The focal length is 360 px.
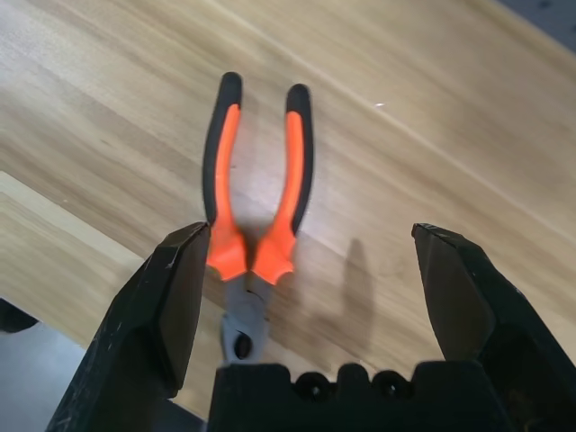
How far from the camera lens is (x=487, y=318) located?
0.262 ft

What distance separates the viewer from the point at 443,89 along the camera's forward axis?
204 mm

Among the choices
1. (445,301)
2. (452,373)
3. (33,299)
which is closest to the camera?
(452,373)

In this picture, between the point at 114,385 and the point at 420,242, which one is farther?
the point at 420,242

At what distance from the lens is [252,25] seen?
0.653 feet

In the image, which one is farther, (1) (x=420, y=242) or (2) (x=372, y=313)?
(2) (x=372, y=313)

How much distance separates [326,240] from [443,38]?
0.451ft

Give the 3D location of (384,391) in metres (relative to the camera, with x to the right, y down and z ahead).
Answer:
(0.017, 0.030, 0.061)

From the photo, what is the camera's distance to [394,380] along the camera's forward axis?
0.061 m

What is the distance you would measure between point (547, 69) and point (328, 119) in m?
0.137

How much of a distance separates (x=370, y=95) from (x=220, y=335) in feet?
0.500

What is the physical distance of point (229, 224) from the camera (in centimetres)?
17.7

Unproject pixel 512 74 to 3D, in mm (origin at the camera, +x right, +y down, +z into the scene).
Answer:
(134, -83, 208)

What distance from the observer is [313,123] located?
197 mm

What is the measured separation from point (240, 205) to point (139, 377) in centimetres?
12.1

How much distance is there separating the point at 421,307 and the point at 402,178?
0.071 meters

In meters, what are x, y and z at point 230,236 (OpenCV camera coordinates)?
(-0.026, 0.010, 0.174)

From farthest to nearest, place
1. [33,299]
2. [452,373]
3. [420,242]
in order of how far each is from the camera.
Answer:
[33,299], [420,242], [452,373]

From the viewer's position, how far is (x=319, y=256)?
191 millimetres

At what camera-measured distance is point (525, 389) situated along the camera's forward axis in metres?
0.073

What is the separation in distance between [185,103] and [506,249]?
7.70 inches

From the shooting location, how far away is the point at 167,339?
0.270 feet

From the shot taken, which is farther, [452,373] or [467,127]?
[467,127]
